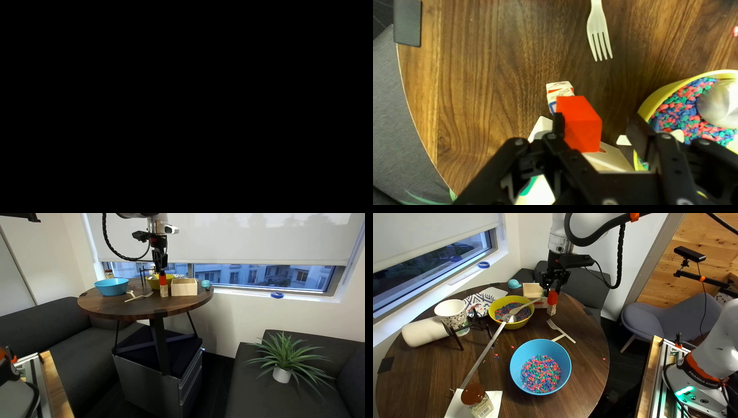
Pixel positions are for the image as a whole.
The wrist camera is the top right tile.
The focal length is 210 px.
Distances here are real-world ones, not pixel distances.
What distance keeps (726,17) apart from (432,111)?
38.9 cm

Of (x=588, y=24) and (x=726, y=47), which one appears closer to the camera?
(x=588, y=24)

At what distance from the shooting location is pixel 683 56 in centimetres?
27.7

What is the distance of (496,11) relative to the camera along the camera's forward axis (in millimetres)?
233

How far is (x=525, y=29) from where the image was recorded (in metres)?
0.24

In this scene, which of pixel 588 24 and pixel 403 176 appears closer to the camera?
pixel 588 24

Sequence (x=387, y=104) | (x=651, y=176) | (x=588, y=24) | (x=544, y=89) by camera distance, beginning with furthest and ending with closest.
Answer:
(x=387, y=104)
(x=544, y=89)
(x=588, y=24)
(x=651, y=176)

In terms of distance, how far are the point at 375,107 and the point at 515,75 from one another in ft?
3.01

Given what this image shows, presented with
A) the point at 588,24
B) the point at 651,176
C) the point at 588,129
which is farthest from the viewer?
the point at 588,24

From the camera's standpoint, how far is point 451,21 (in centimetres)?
23.1

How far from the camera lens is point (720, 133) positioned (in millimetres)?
282

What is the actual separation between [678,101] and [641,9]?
0.390 ft

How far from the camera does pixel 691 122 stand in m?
0.28

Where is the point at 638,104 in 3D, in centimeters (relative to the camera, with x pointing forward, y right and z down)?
(29.3, 11.4, 0.2)

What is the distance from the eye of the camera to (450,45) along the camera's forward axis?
0.785 feet

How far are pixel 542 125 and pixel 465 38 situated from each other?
134 millimetres

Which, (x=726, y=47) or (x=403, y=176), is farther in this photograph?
(x=403, y=176)

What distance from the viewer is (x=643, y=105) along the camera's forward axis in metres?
0.27

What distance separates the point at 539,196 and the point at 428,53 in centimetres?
24.3

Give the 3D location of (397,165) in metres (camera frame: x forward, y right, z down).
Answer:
(0.954, -0.724, 0.286)

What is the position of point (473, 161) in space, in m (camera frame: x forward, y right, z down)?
(0.292, -0.116, 0.082)

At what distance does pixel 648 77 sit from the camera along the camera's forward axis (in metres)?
0.28

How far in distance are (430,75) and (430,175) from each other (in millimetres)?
943
